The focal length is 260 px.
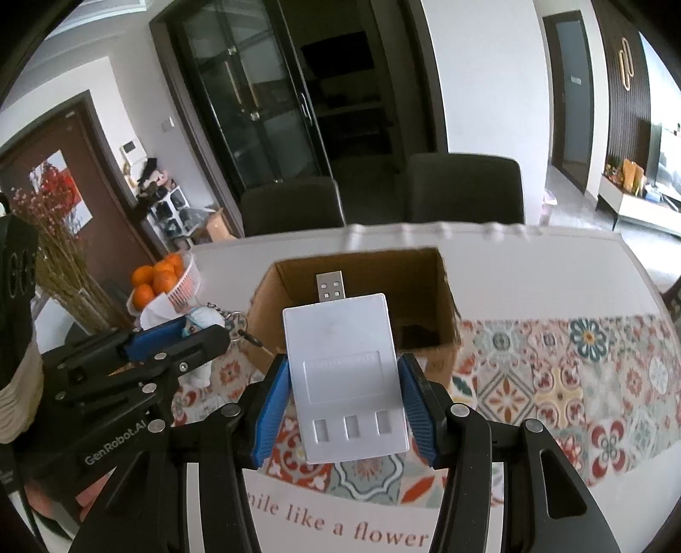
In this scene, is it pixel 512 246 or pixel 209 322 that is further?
pixel 512 246

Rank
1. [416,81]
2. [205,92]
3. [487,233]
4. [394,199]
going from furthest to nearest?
[394,199] > [205,92] > [416,81] > [487,233]

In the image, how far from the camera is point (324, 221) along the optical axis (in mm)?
730

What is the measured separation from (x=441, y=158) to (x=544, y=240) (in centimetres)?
38.2

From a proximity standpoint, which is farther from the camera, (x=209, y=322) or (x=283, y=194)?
(x=283, y=194)

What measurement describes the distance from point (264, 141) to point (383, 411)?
176.4 centimetres

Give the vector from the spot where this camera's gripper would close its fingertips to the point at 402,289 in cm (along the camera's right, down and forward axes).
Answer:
(8.2, -4.1, 24.1)

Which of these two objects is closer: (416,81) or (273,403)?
(273,403)

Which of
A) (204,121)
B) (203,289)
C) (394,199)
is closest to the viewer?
(203,289)

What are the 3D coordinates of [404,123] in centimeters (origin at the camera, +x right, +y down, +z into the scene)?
(35.2, -99.1, 127.2)

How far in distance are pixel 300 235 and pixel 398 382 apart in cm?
65.3

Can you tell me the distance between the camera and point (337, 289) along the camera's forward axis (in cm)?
13.3

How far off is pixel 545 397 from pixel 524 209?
599mm

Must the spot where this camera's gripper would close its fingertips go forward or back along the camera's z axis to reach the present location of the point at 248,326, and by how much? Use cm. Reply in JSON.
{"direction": "forward", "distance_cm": 17.0}

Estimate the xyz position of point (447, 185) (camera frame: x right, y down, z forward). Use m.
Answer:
(0.308, -0.322, 0.695)

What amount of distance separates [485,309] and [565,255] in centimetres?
28.1

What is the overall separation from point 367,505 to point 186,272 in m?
0.642

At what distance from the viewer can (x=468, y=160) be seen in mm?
641

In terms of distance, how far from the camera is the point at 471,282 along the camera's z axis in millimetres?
456

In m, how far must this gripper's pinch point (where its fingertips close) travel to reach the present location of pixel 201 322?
0.089

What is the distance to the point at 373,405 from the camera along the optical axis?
0.345 ft

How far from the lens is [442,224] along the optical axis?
59.5 cm

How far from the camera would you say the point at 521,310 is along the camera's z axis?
15.09 inches

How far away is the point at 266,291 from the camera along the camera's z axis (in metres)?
0.348

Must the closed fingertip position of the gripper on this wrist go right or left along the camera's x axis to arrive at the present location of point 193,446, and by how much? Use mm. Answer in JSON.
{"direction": "left", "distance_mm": 48}

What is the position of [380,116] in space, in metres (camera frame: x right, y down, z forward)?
(0.424, -2.077, 2.562)

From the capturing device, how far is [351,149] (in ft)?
9.735
